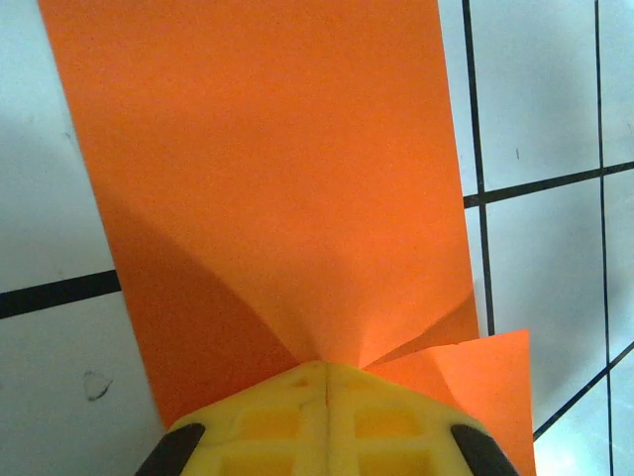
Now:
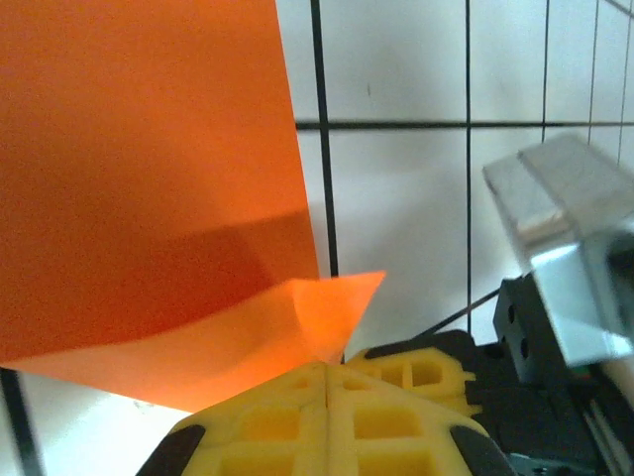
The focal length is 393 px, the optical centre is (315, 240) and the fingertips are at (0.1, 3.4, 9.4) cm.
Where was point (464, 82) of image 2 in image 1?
[596, 131]
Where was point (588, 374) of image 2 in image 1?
out of view
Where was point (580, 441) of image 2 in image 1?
out of view
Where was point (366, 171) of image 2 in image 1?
[515, 236]
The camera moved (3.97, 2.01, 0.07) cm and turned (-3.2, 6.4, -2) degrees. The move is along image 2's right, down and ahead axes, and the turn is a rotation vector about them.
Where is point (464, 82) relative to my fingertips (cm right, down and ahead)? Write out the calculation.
Match in image 1: (596, 131)
Lens distortion: small
With the camera's turn undone = (596, 131) rotated by (3.2, -6.4, 2) degrees = (542, 124)
Parallax in x = 542 - 464 = 78 px
Pixels from centre = 542 - 315 = 227 px
Depth = (focal length * move right - pixels from centre * move ahead) / parallax = (393 * 3.97 - 227 * 0.07) / 78 = (1560.21 - 15.89) / 78 = 1544.32 / 78 = 19.8 cm
Right of the camera = (x - centre x) * depth / focal length = (464 - 315) * 19.8 / 393 = 7.5 cm
Down from the camera = (y - centre y) * depth / focal length = (82 - 240) * 19.8 / 393 = -8.0 cm
From the fingertips = (right, down, depth) - fingertips = (7.5, -8.0, 19.8) - (0.1, 3.4, 9.4) = (7.4, -11.4, 10.4) cm
Between the fingers? no
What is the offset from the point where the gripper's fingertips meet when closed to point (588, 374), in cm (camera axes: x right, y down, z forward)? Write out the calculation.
Match in image 1: out of view, so can't triangulate
Depth ~ 11.1 cm
Right of the camera = (x - centre x) * depth / focal length = (588 - 315) * 11.1 / 393 = 7.7 cm
Down from the camera = (y - centre y) * depth / focal length = (374 - 240) * 11.1 / 393 = 3.8 cm
From the fingertips = (right, down, depth) - fingertips = (7.7, 3.8, 11.1) - (0.1, 3.4, 9.4) = (7.6, 0.4, 1.7) cm
Between the fingers? no
